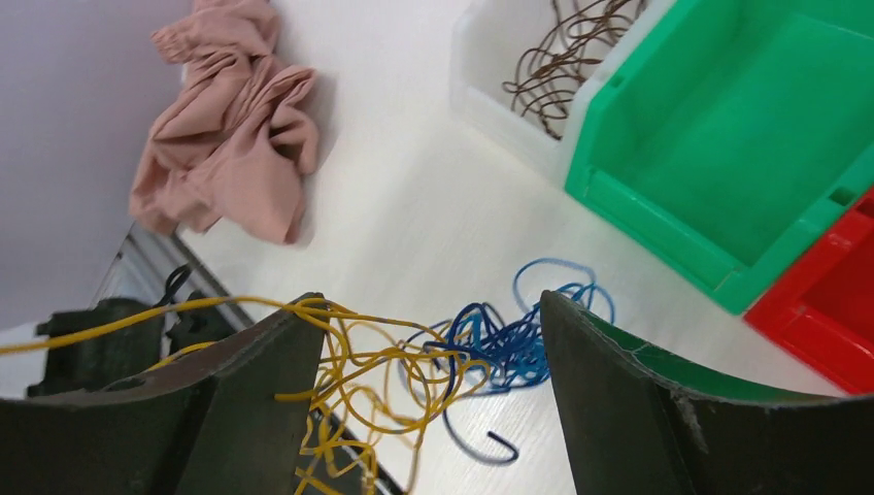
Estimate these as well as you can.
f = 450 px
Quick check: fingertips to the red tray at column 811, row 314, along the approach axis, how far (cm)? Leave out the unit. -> 2.1
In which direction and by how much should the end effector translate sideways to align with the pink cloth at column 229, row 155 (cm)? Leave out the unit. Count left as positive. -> +20.6
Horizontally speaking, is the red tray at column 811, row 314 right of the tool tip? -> Yes.
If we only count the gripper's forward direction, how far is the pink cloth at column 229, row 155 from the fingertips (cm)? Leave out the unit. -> 27.5
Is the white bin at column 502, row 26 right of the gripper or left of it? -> right
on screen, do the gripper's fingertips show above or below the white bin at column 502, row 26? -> Below.
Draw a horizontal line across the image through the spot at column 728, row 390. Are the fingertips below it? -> No.
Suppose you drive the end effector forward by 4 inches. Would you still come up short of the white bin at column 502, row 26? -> Yes.
